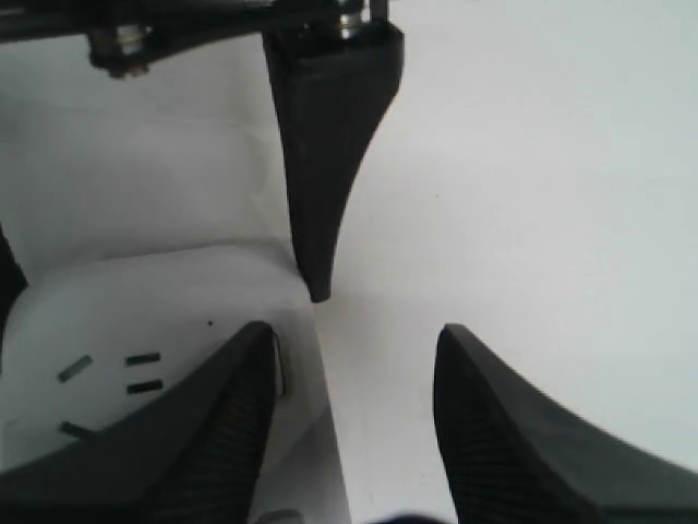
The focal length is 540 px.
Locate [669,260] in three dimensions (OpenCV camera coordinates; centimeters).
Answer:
(12.0, 0.8, 20.3)

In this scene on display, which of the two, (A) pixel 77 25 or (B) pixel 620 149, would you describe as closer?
(A) pixel 77 25

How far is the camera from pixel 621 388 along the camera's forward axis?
0.18 m

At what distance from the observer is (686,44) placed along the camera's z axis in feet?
0.80

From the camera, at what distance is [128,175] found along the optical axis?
17.1 centimetres

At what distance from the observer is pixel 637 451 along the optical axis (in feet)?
0.23

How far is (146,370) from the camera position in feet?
0.41

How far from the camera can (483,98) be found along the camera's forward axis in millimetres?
212

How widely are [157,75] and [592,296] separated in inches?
6.68

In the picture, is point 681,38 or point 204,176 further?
point 681,38

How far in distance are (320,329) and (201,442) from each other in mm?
100

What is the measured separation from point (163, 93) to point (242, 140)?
0.03 meters

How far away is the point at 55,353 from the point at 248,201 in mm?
72

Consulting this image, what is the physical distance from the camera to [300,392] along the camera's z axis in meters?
0.13

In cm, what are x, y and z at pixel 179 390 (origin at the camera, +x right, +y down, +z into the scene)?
(-2.7, 2.4, 8.5)

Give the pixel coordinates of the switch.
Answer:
[279, 370]

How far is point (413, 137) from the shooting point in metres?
0.20

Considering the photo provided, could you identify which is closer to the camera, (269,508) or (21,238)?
(269,508)
